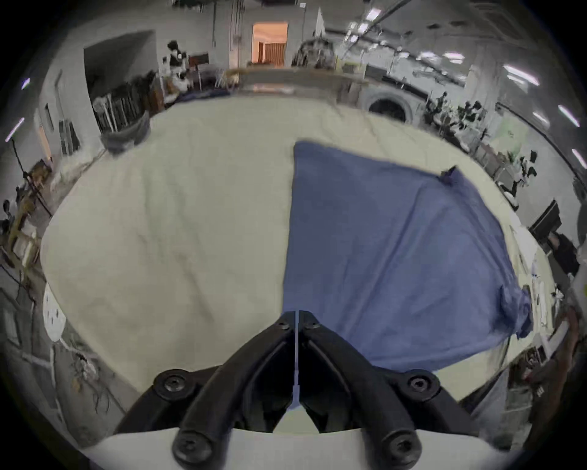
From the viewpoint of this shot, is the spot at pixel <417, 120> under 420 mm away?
no
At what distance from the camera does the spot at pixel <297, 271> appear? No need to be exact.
193 mm
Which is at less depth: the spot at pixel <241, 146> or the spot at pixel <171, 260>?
the spot at pixel <171, 260>
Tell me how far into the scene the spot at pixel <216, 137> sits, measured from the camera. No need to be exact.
316 mm
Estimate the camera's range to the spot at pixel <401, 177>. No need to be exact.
319 mm
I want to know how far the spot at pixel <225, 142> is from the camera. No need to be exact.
305 mm
